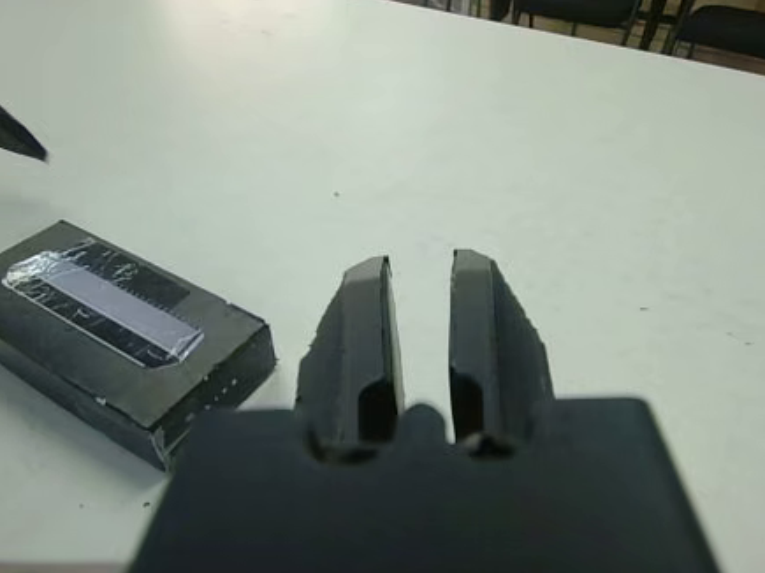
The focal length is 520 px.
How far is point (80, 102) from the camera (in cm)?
39.2
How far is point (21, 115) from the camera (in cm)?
37.4
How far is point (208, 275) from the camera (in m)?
0.250
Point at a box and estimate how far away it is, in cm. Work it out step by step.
Location: (136, 348)
Edge pixels: (57, 401), (147, 263)
Apparent size = √((147 − 57)² + (401 − 263)²) = 165 px
Actual size ≈ 6.0 cm
Depth = focal length × actual size / apparent size = 520 × 6.0 / 165 = 18.9 cm
